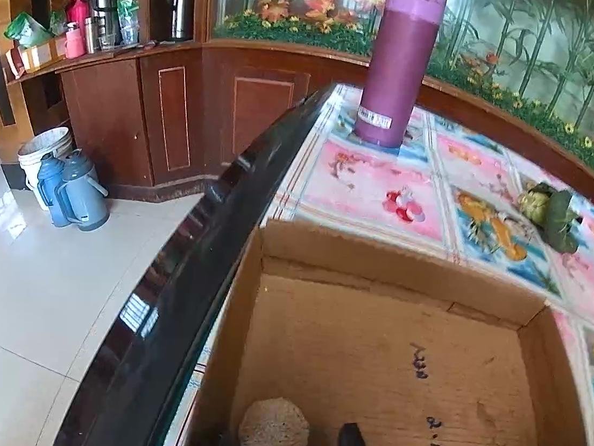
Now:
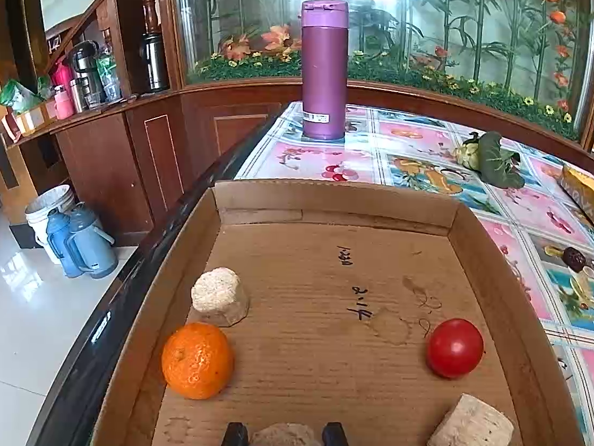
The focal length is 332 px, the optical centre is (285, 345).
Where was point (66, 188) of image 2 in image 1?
[65, 131]
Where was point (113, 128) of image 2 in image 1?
[124, 74]
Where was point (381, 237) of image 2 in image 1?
[457, 332]
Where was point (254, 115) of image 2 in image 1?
[278, 82]
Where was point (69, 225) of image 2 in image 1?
[62, 173]
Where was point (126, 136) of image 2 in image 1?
[136, 83]
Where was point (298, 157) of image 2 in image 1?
[352, 169]
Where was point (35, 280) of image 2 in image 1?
[20, 223]
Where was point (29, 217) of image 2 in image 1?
[21, 159]
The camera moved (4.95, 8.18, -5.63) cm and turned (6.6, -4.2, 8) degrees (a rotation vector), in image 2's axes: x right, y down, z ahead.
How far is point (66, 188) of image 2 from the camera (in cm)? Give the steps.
Same point in image 1: (65, 131)
Lens distortion: too large to triangulate
Depth by eye ≈ 134.3 cm
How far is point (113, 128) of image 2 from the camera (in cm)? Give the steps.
Same point in image 1: (124, 74)
Lens distortion: too large to triangulate
Depth by eye ≈ 101.2 cm
